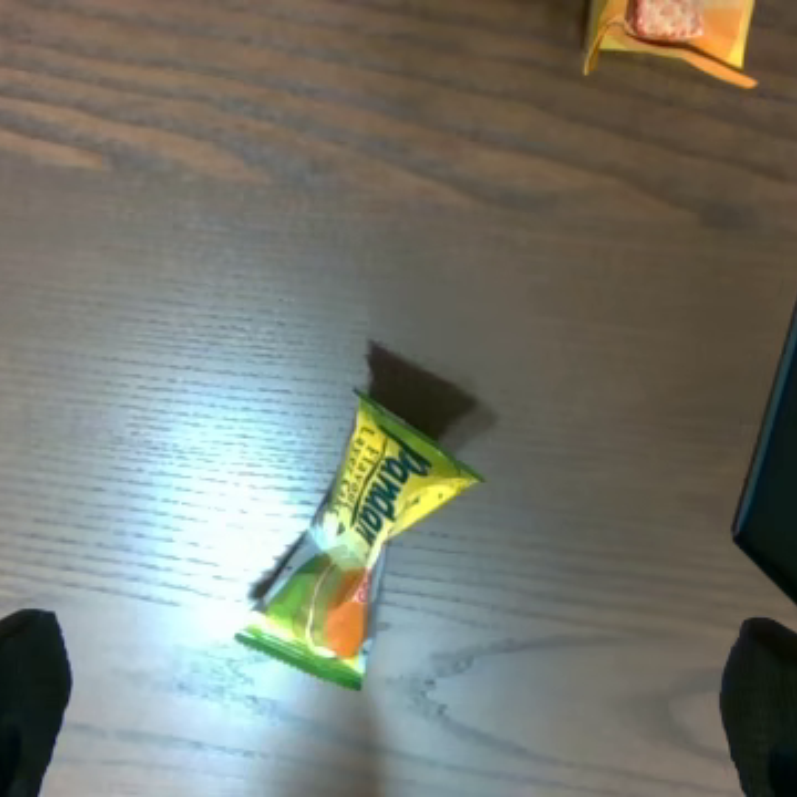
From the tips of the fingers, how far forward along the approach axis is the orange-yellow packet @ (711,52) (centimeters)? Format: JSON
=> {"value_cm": 18.8}
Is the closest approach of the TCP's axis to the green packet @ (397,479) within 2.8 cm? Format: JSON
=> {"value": false}
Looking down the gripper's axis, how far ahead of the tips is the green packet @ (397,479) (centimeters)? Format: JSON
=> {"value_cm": 14.9}
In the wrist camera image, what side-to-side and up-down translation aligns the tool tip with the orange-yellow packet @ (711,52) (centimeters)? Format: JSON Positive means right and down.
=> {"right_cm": 10.5, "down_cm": -7.2}
